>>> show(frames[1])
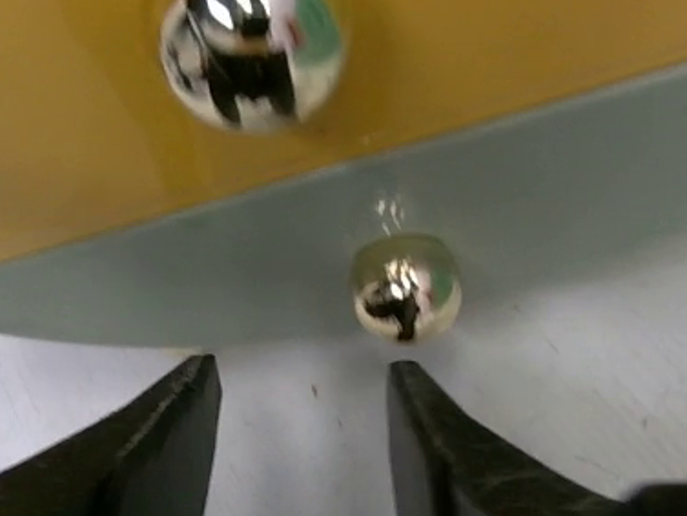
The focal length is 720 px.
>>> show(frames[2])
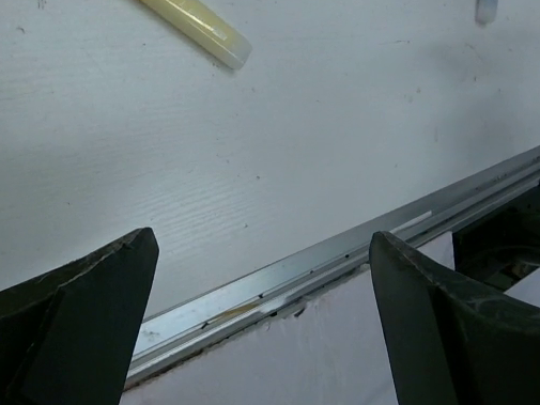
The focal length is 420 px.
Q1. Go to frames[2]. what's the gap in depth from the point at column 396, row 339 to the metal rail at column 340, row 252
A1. about 26.2cm

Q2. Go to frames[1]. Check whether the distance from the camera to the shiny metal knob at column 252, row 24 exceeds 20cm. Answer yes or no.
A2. no

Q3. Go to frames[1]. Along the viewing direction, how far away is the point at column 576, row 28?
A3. about 10.0cm

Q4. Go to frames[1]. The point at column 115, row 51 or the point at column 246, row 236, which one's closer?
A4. the point at column 115, row 51

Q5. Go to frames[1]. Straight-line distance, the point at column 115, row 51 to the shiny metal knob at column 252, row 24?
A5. about 2.6cm

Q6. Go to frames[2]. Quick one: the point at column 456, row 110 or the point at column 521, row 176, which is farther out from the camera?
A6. the point at column 521, row 176

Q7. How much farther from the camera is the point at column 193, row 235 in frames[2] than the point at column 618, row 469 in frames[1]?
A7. 12.4cm

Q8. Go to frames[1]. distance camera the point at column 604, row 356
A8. about 18.5cm

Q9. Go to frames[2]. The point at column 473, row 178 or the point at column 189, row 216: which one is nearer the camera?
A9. the point at column 189, row 216

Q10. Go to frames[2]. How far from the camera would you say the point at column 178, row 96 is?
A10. about 28.3cm

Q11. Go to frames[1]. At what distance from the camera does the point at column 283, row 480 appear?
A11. about 19.7cm

